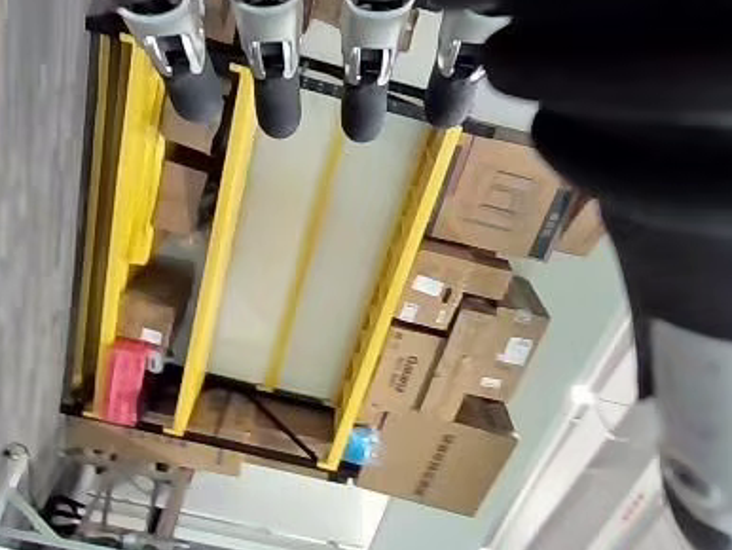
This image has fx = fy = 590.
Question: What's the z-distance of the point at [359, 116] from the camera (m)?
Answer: 0.201 meters

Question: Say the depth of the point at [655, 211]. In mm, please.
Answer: 75 millimeters

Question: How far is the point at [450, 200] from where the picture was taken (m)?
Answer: 2.381 meters

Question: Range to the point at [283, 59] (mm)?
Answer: 163 millimeters

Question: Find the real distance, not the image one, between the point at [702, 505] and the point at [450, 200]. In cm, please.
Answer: 228.4 centimeters

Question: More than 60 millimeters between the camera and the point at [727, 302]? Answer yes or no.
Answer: Yes

